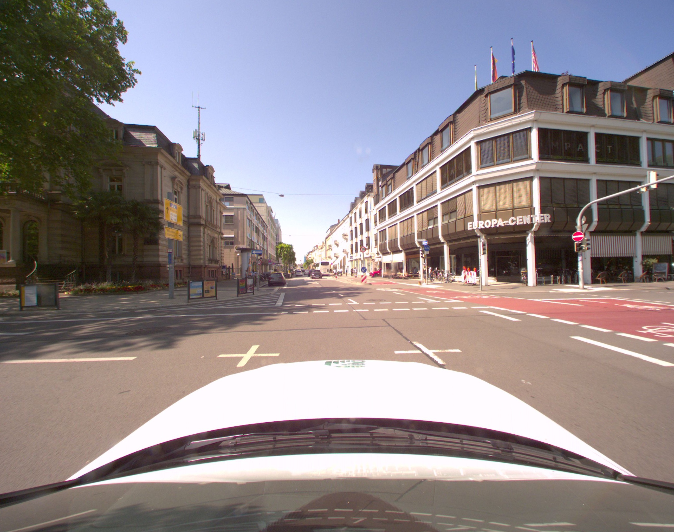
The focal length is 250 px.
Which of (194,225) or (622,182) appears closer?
(622,182)

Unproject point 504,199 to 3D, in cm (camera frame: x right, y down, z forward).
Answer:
(1138, -450, 1761)

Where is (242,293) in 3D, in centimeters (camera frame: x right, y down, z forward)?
(-606, 174, 1545)

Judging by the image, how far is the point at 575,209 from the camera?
1717cm

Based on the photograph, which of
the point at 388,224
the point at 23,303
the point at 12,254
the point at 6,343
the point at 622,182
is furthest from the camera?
the point at 388,224

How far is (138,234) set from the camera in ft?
70.4

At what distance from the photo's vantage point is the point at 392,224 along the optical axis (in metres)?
34.6

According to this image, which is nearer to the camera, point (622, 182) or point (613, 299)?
point (613, 299)

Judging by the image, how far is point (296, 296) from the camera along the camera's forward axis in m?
14.8

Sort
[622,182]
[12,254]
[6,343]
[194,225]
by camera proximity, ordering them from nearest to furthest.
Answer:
[6,343]
[12,254]
[622,182]
[194,225]

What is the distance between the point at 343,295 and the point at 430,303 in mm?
5161

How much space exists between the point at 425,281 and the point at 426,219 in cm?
696

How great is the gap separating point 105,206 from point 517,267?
31169mm

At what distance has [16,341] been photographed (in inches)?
219

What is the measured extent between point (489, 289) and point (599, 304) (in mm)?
7022

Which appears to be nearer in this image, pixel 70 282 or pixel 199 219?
pixel 70 282

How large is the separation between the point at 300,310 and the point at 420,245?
21.3 metres

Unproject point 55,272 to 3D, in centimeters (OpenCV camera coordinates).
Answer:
(-2033, 57, 1792)

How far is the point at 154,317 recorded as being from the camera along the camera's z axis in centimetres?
845

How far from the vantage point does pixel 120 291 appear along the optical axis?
16.4m

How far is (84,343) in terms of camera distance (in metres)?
5.28

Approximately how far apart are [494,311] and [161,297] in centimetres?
1682

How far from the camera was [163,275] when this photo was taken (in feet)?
72.9
